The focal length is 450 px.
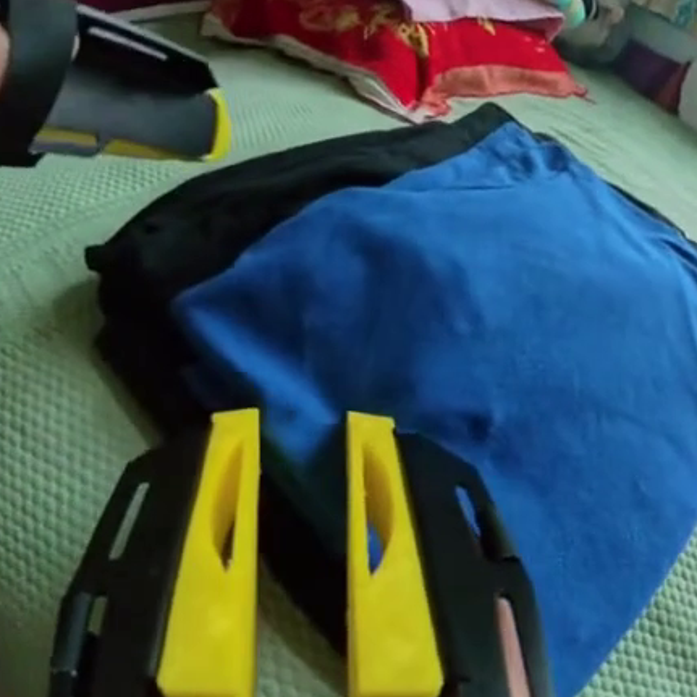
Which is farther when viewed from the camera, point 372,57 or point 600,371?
point 372,57

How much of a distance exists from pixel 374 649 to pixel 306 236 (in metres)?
0.19

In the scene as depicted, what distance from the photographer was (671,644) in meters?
0.17

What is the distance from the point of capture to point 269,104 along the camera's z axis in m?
0.47

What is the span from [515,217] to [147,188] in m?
0.27

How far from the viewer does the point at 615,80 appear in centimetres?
116.8

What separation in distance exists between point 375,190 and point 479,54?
0.59 m

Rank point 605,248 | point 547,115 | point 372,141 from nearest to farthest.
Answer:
point 605,248 → point 372,141 → point 547,115

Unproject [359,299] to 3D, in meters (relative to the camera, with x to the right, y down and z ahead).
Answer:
(0.005, -0.022, 0.204)

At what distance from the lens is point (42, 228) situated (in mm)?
283

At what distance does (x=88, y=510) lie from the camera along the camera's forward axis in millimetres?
178

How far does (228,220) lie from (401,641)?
0.23 metres

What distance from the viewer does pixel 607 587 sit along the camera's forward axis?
0.510 ft

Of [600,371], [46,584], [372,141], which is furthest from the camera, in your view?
[372,141]

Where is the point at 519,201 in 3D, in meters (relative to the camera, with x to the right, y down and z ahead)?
(0.101, -0.090, 0.258)

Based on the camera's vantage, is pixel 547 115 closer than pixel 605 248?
No

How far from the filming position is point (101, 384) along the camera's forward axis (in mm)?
220

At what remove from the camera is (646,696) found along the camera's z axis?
0.489ft

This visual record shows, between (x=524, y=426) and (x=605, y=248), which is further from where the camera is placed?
(x=605, y=248)

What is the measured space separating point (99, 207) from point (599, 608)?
1.286ft

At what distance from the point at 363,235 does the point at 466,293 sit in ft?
0.18

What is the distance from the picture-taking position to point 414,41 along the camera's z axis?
54.9cm

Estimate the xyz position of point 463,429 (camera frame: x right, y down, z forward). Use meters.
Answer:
(0.048, 0.032, 0.181)
